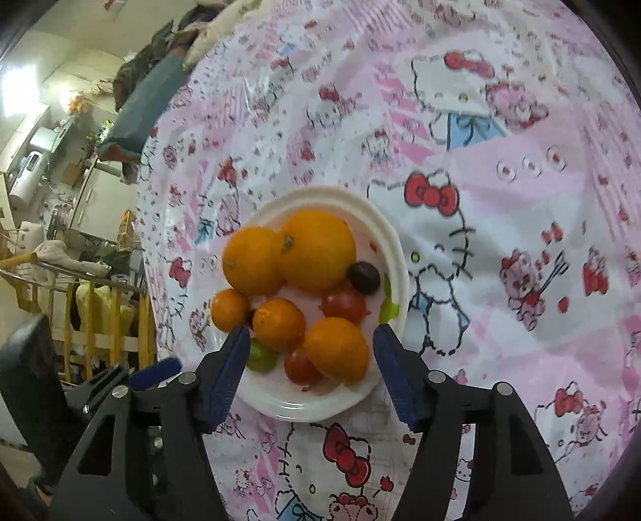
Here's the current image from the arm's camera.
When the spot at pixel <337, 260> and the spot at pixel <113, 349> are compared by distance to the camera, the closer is the spot at pixel <337, 260>.
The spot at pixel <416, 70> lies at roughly 17.7 centimeters from the camera.
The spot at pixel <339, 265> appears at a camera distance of 17.0 centimeters.
